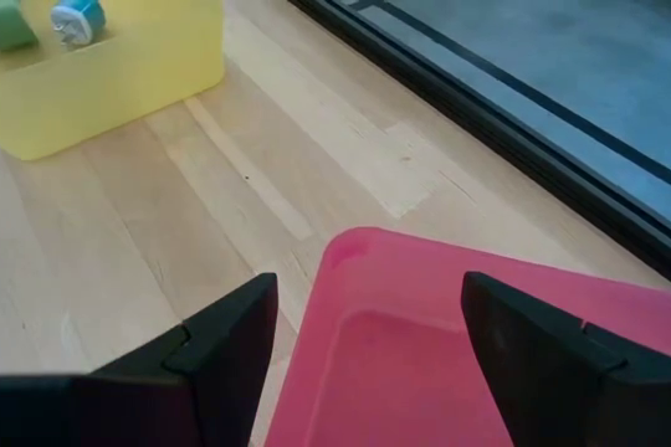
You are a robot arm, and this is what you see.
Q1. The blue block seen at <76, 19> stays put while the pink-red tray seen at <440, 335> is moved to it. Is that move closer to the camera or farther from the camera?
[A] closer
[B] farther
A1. B

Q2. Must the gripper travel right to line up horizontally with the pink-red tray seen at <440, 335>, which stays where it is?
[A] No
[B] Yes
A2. B

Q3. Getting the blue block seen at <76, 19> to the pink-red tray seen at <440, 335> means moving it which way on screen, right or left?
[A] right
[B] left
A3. A

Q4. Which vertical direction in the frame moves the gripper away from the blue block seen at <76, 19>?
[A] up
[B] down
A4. B

